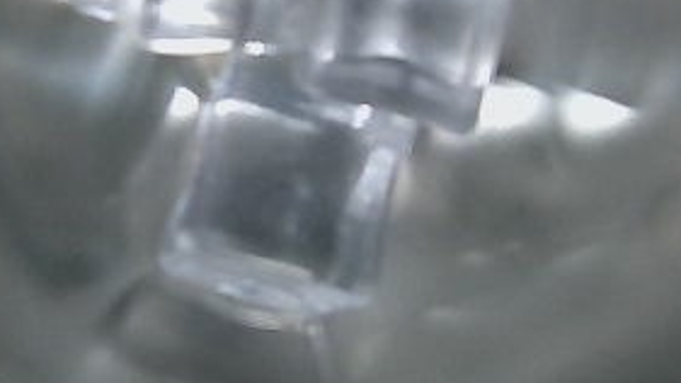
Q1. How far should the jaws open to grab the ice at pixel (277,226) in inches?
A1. 0.8 inches

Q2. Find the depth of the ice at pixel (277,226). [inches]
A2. 4.5 inches

